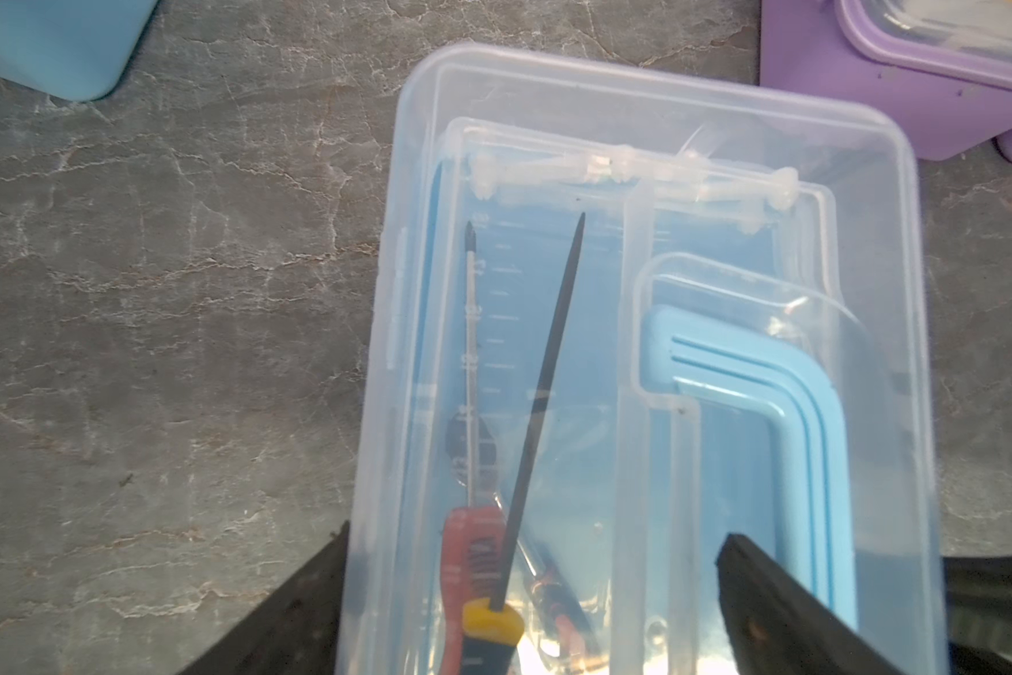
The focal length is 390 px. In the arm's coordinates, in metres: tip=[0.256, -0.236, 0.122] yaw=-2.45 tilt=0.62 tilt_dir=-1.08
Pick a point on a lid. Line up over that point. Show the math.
Lid: at (952, 44)
Where the gripper would land: (495, 474)
Gap right in the picture ≈ 0.199 m
Gap up in the picture ≈ 0.186 m
Picture right, in the arm's axes = (cos(yaw), sin(yaw)) = (cos(-2.45), sin(-2.45)) = (-0.770, -0.638)
Picture up, in the arm's axes = (-sin(yaw), cos(yaw)) = (0.638, -0.770)
Move = gap right * picture right + gap up * picture up = 0.199 * (-0.770, -0.638) + 0.186 * (0.638, -0.770) = (-0.035, -0.270) m
Goal = tip + move = (0.256, -0.236) + (-0.035, -0.270) = (0.221, -0.506) m
Length of the move = sqrt((-0.035)^2 + (-0.270)^2) = 0.272 m
Already lined up (within 0.02 m)? 0.272 >= 0.02, so no
